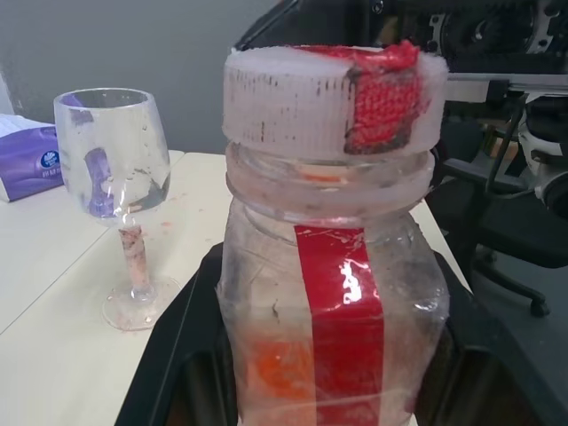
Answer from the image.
excess range of the point at (19,120) relative to the point at (542,144) (mm): 246
the point at (56,264)/the point at (87,414) closer to camera: point at (87,414)
the point at (153,128) depth (from camera) (mm): 220
farther target (the point at (4,179), the point at (276,224)): point at (4,179)
the point at (19,120) to the point at (153,128) dist (mm): 429
